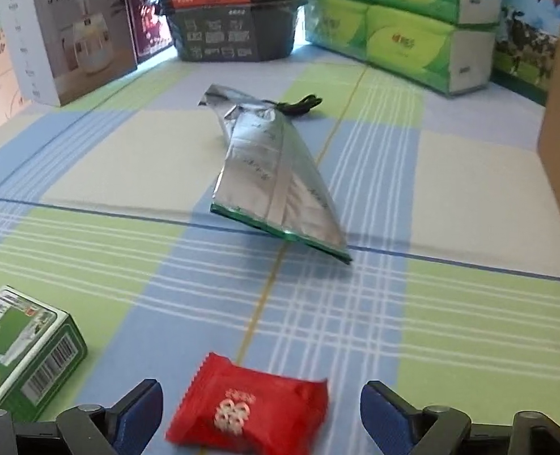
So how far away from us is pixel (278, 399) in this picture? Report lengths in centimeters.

About 15 centimetres from the camera.

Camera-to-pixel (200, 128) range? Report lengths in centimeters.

About 39 centimetres from the camera.

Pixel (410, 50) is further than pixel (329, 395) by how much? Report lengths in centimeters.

28 centimetres farther.

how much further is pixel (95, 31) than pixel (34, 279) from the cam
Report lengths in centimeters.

23 centimetres farther.

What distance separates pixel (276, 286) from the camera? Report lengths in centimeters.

Estimated at 23 centimetres.

